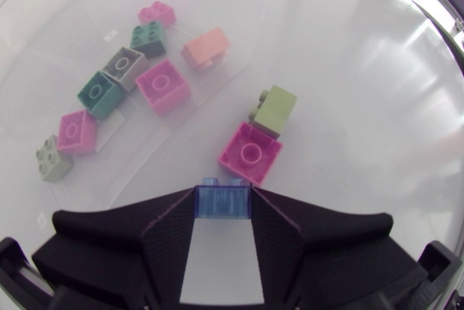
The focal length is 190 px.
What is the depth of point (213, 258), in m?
0.121
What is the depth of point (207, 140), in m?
0.146
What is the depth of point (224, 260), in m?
0.120
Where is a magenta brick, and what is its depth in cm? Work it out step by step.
Position in the image: (248, 156)
Edge pixels: (229, 141), (271, 166)
Size in pixels = sqrt((271 - 229)**2 + (166 - 141)**2) = 49 px
True size ~ 3.2 cm
Distance from the camera = focal length * true size / size in pixels = 190 * 3.2 / 49 = 12.4 cm
